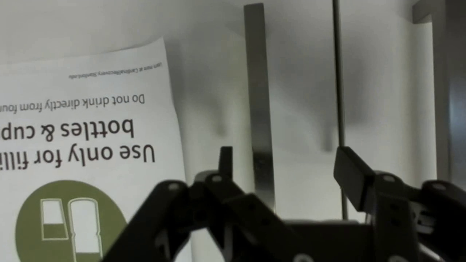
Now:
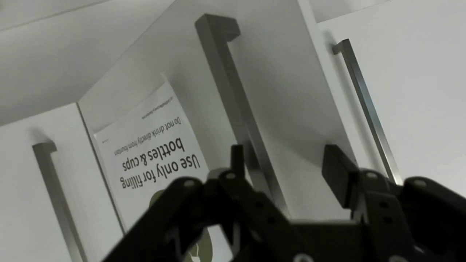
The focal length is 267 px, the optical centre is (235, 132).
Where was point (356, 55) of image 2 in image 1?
out of view
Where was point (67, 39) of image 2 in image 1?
out of view
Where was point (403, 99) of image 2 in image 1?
out of view
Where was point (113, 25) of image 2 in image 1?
out of view
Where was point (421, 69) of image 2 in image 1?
out of view
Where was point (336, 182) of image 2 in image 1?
on the gripper
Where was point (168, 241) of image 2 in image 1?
on the gripper
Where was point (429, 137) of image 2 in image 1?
out of view
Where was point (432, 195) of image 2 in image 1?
on the gripper
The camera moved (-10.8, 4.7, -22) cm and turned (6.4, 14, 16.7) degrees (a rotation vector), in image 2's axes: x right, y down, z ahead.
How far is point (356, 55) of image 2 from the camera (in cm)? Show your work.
Same point in image 1: out of view, so can't triangulate
Estimated depth ≈ 43.1 cm
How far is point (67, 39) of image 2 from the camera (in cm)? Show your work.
Same point in image 1: out of view, so can't triangulate
Estimated depth ≈ 64.1 cm
